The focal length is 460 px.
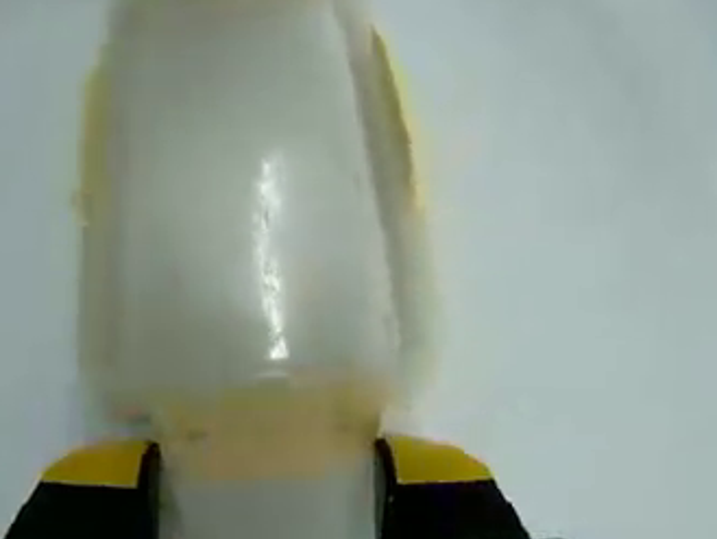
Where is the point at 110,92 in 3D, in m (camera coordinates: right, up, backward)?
(-0.094, 0.068, -0.149)

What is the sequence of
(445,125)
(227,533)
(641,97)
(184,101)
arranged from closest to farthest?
(227,533), (184,101), (445,125), (641,97)

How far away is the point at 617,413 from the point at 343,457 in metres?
0.112

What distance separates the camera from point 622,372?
0.165 meters

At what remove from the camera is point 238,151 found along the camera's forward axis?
0.152 meters

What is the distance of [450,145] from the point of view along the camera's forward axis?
0.174 metres

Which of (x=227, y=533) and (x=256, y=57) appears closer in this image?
(x=227, y=533)

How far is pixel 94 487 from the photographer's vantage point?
0.075 m

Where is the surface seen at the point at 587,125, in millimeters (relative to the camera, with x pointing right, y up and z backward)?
(113, 64, -196)

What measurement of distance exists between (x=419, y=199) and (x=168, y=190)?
0.286 ft

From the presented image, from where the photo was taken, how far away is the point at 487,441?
146 mm

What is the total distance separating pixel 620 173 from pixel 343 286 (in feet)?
0.483

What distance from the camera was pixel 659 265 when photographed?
0.184 metres

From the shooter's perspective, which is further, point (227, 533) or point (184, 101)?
point (184, 101)

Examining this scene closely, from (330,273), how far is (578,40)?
19.7 centimetres

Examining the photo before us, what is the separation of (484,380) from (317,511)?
2.71 inches

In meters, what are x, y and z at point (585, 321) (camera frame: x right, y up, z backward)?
(0.090, -0.022, -0.167)

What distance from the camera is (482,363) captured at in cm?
15.3

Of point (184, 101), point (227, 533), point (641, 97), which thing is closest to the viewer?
point (227, 533)

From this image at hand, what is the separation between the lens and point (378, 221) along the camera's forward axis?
157mm

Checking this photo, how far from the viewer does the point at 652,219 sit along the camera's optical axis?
190 mm

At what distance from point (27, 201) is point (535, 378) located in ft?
0.634

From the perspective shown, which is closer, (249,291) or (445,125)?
(249,291)
